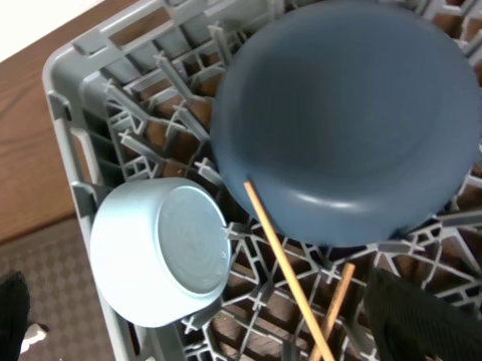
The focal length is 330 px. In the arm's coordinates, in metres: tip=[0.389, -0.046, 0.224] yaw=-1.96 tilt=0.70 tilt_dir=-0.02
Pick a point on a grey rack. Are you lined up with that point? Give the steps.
Grey rack: pixel (100, 71)
Where the gripper would land, going straight down: (269, 267)
Offset right in the picture ≈ -0.162 m
Offset up in the picture ≈ 0.196 m
Picture right, in the arm's axes = (cos(yaw), sin(yaw)) = (cos(-1.96), sin(-1.96)) = (-0.379, -0.925)
Picture up, in the arm's axes = (-sin(yaw), cos(yaw)) = (0.925, -0.379)
Move = offset right · picture right + offset up · picture up = -0.162 · (-0.379, -0.925) + 0.196 · (0.925, -0.379) = (0.243, 0.076) m
New position = tip + move = (0.389, -0.046) + (0.243, 0.076) = (0.632, 0.030) m
Length of the move = √(0.243² + 0.076²) = 0.255 m
Lined up (within 0.02 m)? 0.255 ≥ 0.02, so no
